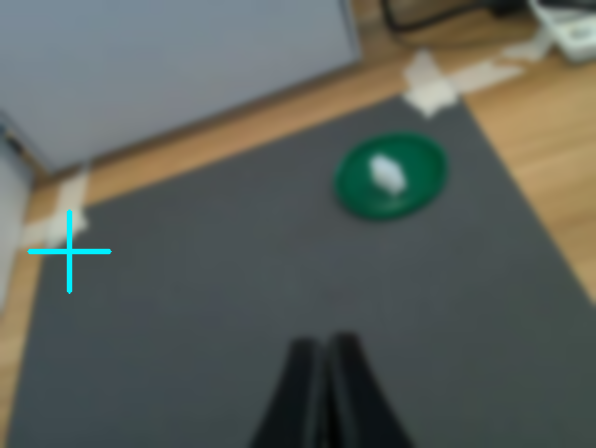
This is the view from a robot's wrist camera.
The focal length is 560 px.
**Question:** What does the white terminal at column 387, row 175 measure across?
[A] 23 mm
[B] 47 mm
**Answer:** [A]

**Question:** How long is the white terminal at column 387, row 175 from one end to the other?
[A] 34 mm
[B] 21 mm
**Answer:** [A]

